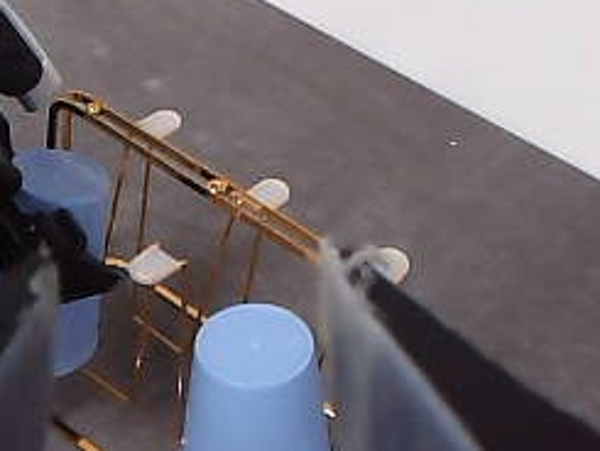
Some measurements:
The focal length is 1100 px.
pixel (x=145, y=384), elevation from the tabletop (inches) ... 0
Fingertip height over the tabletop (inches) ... 17
